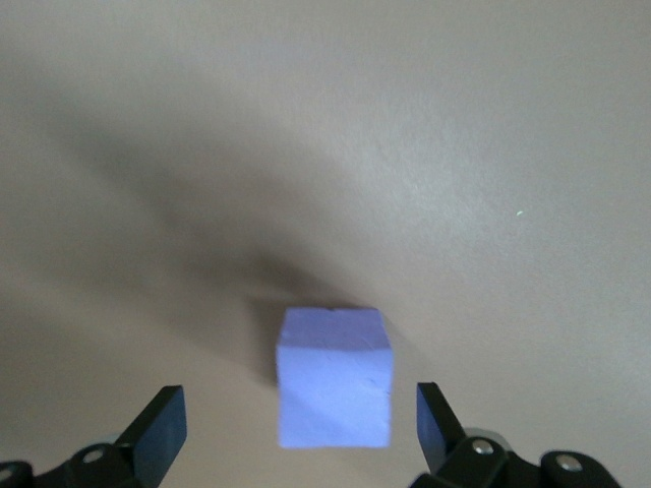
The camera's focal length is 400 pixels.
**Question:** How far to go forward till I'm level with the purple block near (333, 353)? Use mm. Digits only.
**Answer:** 35

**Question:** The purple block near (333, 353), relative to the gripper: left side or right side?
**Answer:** right

